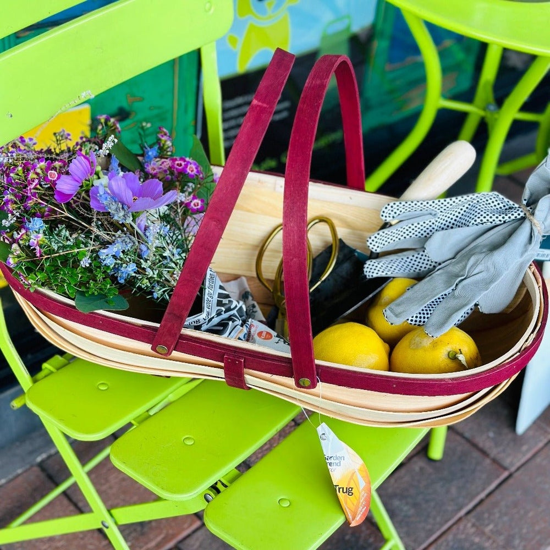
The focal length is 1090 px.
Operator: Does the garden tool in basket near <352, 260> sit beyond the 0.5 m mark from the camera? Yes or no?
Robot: yes
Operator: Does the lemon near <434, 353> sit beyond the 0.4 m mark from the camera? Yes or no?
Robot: yes
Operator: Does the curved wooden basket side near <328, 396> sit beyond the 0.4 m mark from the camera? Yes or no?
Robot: yes
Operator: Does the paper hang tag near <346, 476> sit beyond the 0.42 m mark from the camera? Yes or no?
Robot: yes
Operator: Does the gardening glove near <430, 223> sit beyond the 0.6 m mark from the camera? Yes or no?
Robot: yes
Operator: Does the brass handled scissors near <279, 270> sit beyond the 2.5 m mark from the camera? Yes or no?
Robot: no
